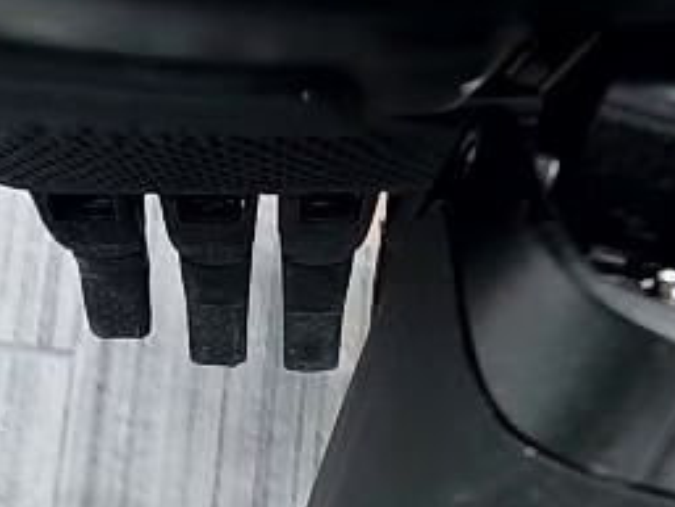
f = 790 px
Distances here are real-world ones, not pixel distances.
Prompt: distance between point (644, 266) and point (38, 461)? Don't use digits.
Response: fifty-three centimetres

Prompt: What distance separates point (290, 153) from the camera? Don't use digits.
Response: eight centimetres

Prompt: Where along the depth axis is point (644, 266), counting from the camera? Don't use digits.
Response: six centimetres

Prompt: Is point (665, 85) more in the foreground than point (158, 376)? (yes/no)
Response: yes

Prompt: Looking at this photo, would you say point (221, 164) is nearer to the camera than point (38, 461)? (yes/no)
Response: yes

